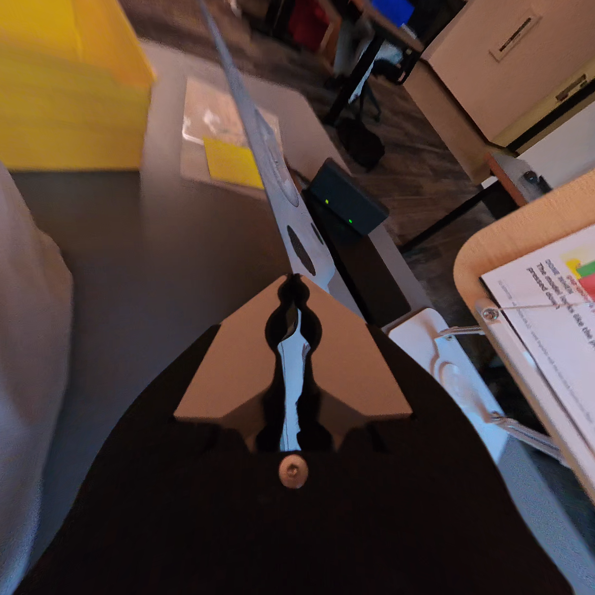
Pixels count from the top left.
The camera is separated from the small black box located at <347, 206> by 405 millimeters.
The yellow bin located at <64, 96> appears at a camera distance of 187 millimeters.
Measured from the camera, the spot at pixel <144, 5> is 1583 millimeters away.
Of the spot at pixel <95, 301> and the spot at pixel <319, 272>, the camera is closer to the spot at pixel <319, 272>.
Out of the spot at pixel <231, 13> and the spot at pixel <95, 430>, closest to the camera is the spot at pixel <95, 430>.
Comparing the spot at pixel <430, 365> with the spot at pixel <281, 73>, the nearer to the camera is the spot at pixel <430, 365>.
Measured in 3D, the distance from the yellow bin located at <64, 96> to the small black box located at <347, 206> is 337 millimeters.
